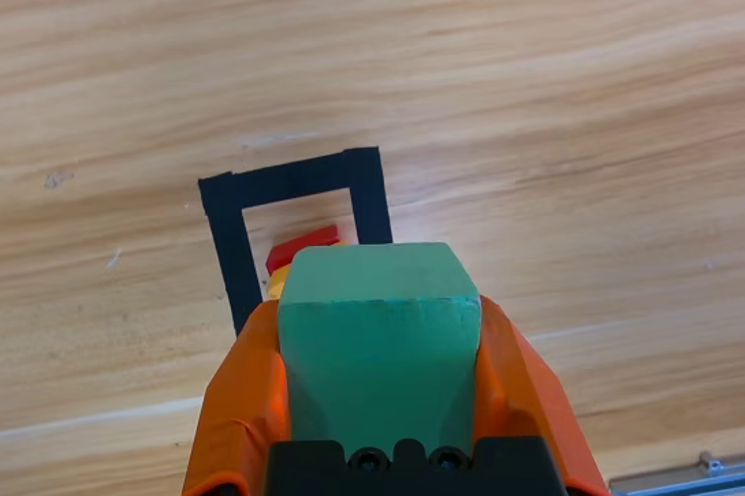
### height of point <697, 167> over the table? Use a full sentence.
Point <697, 167> is 0.0 cm above the table.

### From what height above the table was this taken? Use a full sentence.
The lens's height over the table is 30.8 cm.

